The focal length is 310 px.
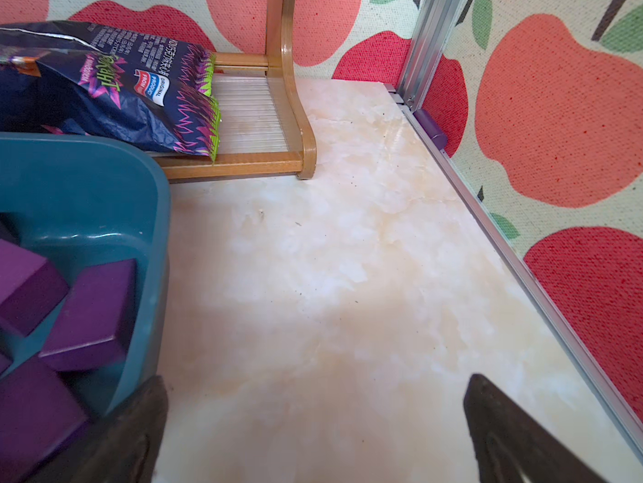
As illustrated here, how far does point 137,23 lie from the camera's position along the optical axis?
13.23 inches

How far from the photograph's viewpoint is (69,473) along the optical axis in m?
0.065

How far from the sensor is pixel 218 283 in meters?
0.195

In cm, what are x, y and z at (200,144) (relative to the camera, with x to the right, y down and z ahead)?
(-8.0, -6.1, 19.7)

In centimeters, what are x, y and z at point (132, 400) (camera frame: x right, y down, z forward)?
(-5.1, 4.0, 8.5)

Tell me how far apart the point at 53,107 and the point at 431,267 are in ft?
0.889

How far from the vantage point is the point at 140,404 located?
86 millimetres

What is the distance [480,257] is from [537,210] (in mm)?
112

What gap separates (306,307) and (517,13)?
34.6cm

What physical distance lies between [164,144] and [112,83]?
0.042m

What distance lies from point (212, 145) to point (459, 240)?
208mm

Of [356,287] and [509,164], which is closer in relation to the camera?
[356,287]

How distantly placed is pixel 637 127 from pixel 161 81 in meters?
0.349

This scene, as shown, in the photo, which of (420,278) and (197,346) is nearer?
(197,346)

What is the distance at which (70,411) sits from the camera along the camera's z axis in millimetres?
127

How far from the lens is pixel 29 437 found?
11.9cm

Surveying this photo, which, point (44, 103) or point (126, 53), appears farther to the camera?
point (126, 53)

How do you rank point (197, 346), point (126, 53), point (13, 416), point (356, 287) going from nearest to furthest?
point (13, 416) < point (197, 346) < point (356, 287) < point (126, 53)

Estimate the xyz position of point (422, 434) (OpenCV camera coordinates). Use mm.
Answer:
(52, 92, 168)

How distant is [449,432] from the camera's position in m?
0.171

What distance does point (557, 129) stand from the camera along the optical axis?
0.928 feet

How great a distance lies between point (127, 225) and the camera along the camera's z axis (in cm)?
19.0

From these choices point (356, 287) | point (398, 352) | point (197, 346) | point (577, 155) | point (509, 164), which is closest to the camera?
point (197, 346)
